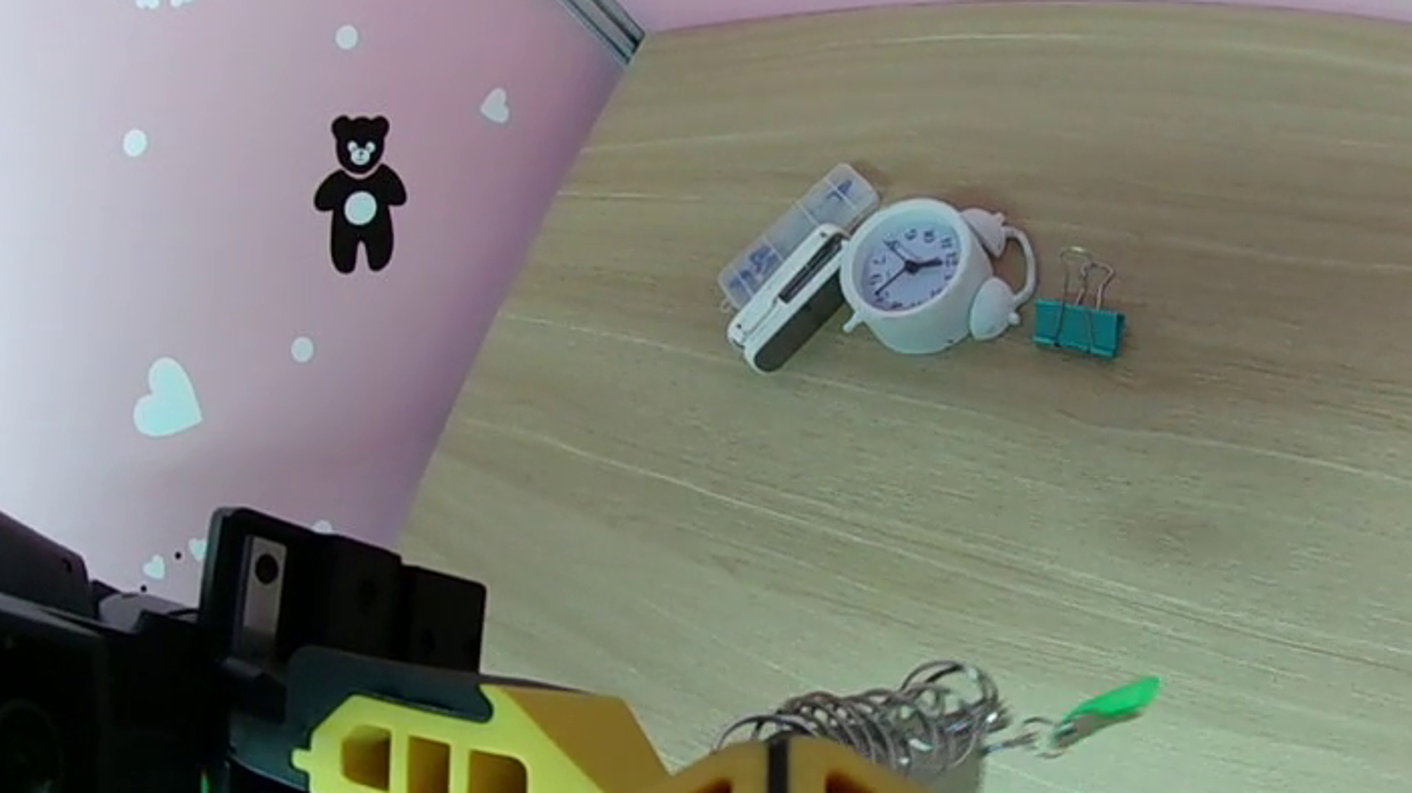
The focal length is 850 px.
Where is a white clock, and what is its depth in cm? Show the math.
Pixel: (922, 288)
Edge pixels: (938, 201), (938, 350)
Span in pixels = 350 - 201 = 149 px
True span: about 8.9 cm
Distance = focal length * true span / span in pixels = 850 * 8.9 / 149 = 50.8 cm
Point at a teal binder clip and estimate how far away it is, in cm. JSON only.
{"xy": [1073, 322], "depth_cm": 44.9}
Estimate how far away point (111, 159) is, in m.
0.51
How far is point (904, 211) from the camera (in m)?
0.51
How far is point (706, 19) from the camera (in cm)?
81.3
